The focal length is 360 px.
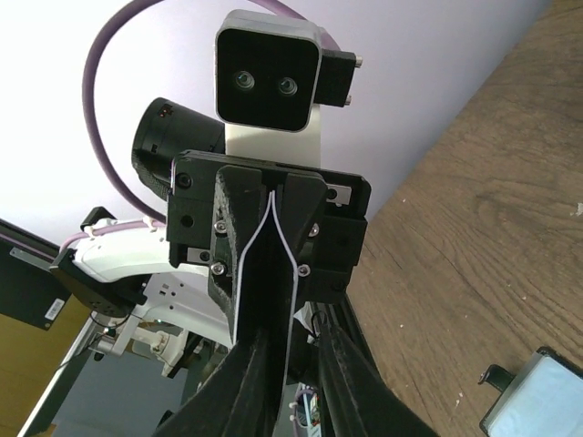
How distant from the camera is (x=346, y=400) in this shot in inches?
2.42

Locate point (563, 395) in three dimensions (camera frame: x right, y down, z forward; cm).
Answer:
(23.8, 15.4, 30.7)

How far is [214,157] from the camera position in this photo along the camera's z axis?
0.17m

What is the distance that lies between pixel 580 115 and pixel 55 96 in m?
0.84

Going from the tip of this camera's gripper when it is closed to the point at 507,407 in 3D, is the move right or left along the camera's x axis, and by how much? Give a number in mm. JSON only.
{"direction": "right", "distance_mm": 210}

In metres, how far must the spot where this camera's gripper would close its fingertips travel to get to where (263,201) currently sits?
0.06

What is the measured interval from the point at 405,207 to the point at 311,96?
0.56 meters

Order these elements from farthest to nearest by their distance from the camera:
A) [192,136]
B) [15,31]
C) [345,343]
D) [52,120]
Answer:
[52,120]
[15,31]
[192,136]
[345,343]

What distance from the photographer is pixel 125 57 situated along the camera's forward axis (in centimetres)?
64.5

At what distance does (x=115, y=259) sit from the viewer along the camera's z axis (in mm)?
381

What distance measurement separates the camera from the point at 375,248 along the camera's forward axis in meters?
0.69

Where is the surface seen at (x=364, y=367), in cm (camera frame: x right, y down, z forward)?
(1.5, 2.9, 6.9)

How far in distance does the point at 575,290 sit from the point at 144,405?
3.52 m

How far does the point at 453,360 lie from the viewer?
1.391ft

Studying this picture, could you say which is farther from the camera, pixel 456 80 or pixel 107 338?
pixel 107 338

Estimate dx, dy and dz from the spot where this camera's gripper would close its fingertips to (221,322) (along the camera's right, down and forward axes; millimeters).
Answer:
(-97, 112, 401)

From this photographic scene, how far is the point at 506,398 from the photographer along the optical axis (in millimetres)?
345

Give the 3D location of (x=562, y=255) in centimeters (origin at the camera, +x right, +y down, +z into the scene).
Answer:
(29.3, 4.0, 37.8)

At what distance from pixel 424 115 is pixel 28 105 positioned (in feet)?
2.56

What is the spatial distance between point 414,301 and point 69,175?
27.80 inches

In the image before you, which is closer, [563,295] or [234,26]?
[234,26]

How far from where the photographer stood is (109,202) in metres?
0.76

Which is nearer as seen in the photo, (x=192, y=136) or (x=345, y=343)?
(x=345, y=343)

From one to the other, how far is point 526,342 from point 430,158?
0.40m

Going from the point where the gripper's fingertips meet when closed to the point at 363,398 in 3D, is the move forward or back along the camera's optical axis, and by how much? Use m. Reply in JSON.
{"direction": "back", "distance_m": 0.037}

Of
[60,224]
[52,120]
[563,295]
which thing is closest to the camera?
[563,295]

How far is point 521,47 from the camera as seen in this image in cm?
61.9
